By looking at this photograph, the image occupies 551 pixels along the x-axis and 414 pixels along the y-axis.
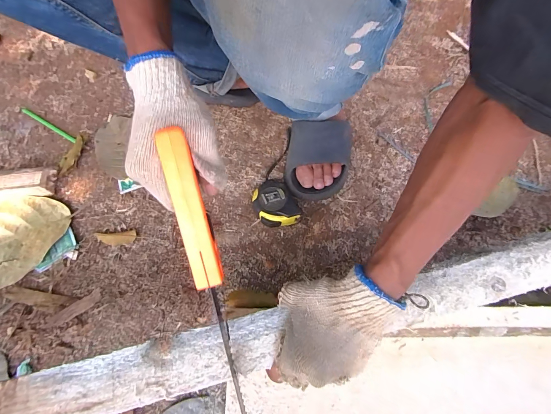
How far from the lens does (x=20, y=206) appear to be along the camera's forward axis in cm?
50.2

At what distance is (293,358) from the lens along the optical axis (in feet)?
0.906

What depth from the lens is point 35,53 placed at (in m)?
0.649

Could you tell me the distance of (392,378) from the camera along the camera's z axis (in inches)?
15.18

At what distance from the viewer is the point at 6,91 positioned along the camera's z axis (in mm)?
610

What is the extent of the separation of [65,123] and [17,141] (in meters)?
0.093

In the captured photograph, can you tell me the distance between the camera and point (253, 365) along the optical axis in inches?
11.81

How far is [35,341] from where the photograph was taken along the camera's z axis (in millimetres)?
422

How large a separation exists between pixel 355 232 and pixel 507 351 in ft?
0.822

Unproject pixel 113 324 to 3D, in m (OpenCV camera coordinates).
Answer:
(-0.242, 0.175, 0.434)

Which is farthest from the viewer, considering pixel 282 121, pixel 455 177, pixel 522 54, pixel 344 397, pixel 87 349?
pixel 282 121

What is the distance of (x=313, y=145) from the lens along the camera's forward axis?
48.2 cm

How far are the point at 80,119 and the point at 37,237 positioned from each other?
0.250m

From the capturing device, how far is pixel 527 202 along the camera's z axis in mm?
489

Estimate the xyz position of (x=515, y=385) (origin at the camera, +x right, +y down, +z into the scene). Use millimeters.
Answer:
(307, 228, 372)

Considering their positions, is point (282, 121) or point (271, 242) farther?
point (282, 121)

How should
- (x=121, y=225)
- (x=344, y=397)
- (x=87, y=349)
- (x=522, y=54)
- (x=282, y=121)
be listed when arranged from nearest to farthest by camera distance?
1. (x=522, y=54)
2. (x=344, y=397)
3. (x=87, y=349)
4. (x=121, y=225)
5. (x=282, y=121)

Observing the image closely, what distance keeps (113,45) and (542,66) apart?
47.5 centimetres

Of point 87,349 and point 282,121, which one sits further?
point 282,121

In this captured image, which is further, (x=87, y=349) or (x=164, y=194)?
(x=87, y=349)

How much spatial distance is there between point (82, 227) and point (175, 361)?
1.055 ft

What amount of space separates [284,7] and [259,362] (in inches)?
11.95

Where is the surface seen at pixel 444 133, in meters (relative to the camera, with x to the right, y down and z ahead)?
(0.151, -0.066, 0.260)
